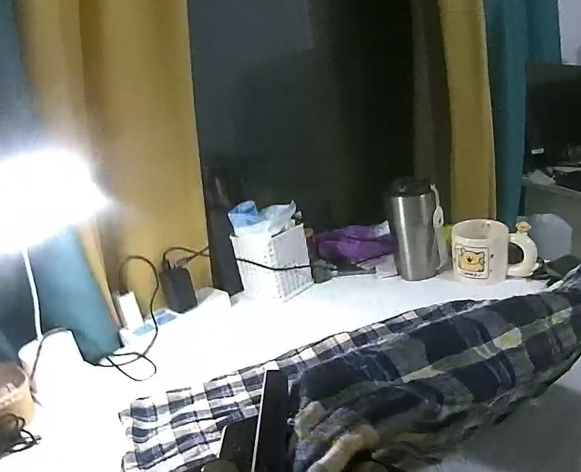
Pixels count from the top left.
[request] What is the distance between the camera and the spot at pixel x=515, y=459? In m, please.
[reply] 0.334 metres
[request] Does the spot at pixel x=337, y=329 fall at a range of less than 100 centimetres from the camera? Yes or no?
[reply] Yes
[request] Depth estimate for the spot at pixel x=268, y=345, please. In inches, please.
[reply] 24.0 inches
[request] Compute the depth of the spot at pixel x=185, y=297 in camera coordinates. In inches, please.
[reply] 27.2 inches
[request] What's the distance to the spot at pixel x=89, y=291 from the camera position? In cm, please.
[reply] 57.5 centimetres
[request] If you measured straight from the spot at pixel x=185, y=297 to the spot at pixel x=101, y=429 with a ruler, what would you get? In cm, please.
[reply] 27.1 centimetres
